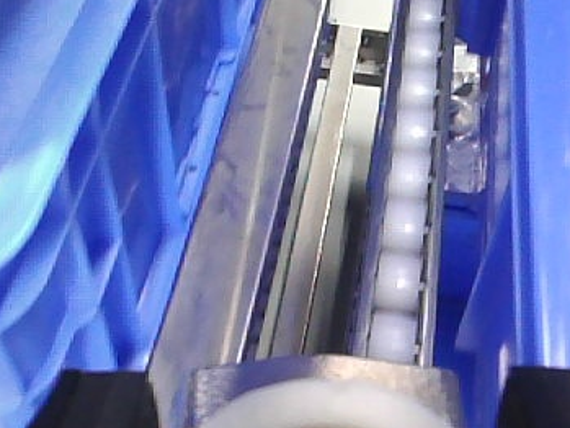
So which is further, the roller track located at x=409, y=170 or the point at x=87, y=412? roller track located at x=409, y=170
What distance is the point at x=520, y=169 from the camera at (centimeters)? 21.6
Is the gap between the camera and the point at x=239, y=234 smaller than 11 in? nope
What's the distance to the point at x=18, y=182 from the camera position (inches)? 8.0
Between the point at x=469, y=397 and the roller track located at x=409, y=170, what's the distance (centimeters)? 17.8
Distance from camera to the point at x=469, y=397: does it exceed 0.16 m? yep
